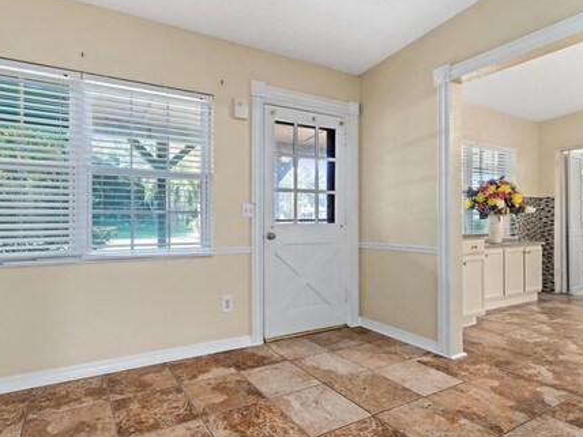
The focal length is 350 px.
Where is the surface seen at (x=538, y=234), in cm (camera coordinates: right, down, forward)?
(364, 25, 581)

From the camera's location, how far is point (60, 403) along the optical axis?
198 cm

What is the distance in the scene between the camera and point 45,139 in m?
2.21

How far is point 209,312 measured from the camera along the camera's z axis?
9.45 ft

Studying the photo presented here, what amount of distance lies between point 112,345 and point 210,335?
77 cm

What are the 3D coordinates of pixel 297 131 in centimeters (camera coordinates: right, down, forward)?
(4, -84, 343)

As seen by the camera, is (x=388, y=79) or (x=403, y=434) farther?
(x=388, y=79)

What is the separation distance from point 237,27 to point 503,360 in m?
3.36

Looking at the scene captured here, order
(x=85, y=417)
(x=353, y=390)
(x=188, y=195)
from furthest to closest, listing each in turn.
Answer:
(x=188, y=195), (x=353, y=390), (x=85, y=417)

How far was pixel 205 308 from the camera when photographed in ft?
9.38

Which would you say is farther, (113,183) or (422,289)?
(422,289)

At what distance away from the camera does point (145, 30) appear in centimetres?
259

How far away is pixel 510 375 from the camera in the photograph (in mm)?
2716

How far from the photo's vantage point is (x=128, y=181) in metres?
2.52

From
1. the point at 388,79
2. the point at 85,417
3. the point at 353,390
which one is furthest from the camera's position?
the point at 388,79

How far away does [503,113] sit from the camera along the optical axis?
18.2ft

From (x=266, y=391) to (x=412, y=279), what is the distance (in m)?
1.69

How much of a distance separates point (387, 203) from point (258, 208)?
4.22 ft

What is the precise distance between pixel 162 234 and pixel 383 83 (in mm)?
2536

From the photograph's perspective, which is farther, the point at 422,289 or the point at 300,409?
the point at 422,289

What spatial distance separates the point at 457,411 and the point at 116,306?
2.28 meters

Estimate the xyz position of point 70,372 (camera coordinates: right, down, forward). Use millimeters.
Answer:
(-1524, 1057, 2263)

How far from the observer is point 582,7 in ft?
7.63
